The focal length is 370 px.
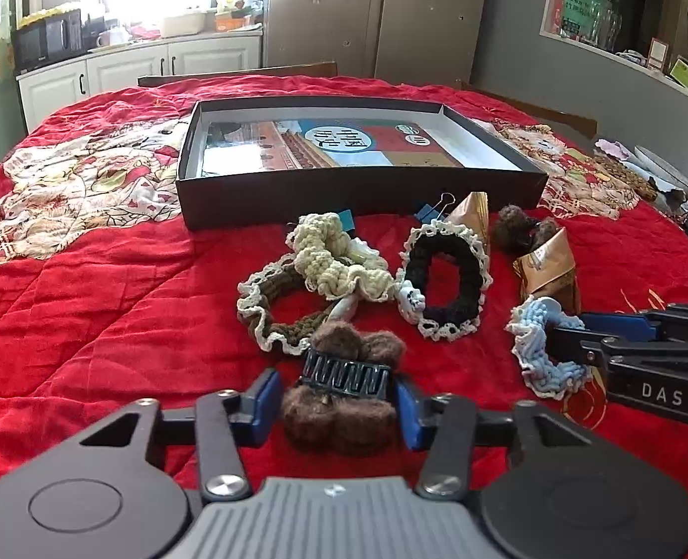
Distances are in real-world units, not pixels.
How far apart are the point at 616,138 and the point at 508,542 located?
1.268 metres

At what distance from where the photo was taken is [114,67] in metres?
1.337

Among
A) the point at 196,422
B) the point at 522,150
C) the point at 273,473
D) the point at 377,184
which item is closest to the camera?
the point at 196,422

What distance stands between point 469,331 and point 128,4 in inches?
95.81

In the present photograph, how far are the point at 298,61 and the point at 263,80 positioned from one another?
2.932 ft

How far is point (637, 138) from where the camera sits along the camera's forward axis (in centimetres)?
78.6

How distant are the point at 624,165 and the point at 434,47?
106.1 centimetres

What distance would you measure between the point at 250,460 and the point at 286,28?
4.920 feet

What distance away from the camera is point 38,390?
136 millimetres

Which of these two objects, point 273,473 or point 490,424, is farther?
point 273,473

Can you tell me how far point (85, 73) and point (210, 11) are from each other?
70.5cm

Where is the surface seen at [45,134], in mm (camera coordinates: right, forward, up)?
(-455, 396, 227)

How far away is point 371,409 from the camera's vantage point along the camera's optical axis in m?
0.133

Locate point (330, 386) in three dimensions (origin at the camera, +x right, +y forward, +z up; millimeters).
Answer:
(-5, 141, -42)

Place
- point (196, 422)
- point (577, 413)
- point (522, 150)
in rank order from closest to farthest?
point (196, 422) → point (577, 413) → point (522, 150)

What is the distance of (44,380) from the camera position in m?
0.141

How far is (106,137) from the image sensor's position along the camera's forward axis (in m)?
0.381

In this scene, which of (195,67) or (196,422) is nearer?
(196,422)

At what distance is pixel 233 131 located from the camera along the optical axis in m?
0.378

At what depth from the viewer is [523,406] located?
90mm

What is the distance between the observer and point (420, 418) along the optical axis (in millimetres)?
97

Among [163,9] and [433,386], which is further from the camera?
[163,9]

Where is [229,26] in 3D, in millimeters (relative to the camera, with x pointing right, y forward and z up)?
(-573, 1500, 1296)
